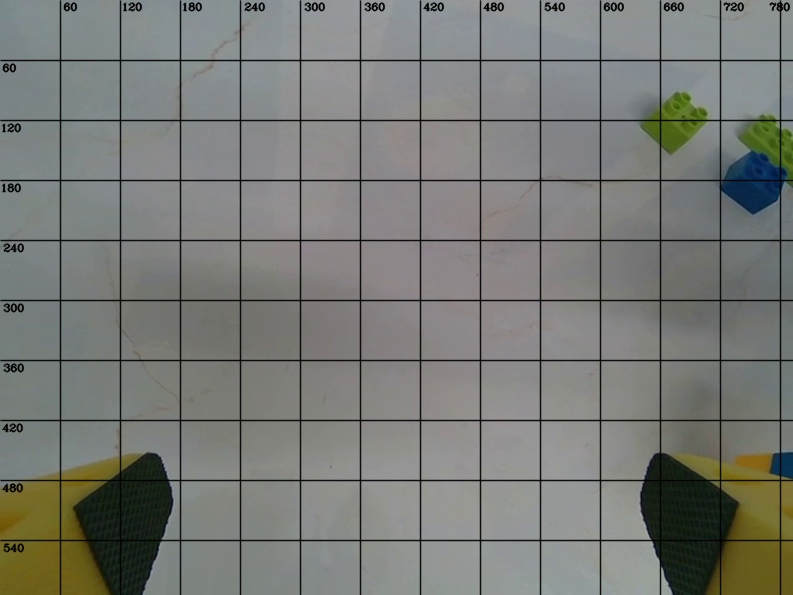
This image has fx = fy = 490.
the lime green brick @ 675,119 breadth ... 4cm
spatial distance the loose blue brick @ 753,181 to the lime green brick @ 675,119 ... 7cm
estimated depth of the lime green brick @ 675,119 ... 34cm
